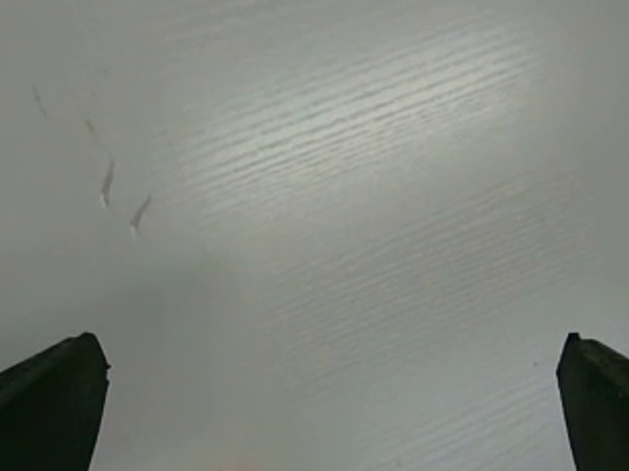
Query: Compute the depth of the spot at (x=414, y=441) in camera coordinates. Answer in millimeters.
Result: 362 millimeters.
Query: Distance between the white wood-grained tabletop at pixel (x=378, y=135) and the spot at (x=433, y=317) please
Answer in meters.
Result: 0.086 meters.
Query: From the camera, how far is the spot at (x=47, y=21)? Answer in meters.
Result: 0.310 meters.
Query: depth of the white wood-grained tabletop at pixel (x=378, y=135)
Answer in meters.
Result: 0.347 meters.
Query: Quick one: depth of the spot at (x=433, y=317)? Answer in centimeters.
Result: 36.0 centimeters.
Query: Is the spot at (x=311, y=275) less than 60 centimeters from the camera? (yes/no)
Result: Yes.
